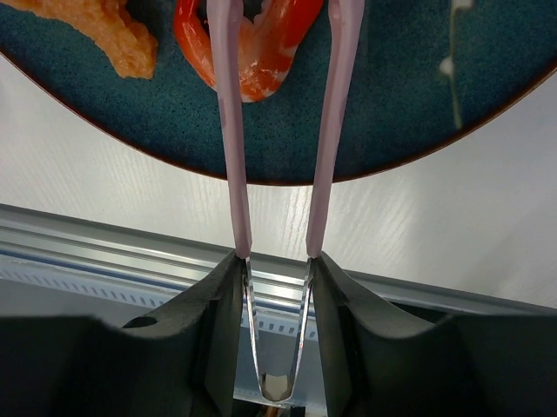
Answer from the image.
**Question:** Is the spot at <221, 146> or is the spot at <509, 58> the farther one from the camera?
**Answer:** the spot at <221, 146>

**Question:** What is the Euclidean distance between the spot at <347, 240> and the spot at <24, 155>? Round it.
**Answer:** 0.22 metres

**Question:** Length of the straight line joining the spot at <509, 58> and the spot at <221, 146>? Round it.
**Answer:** 0.11 metres

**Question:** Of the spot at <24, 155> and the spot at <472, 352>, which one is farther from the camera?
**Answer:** the spot at <24, 155>

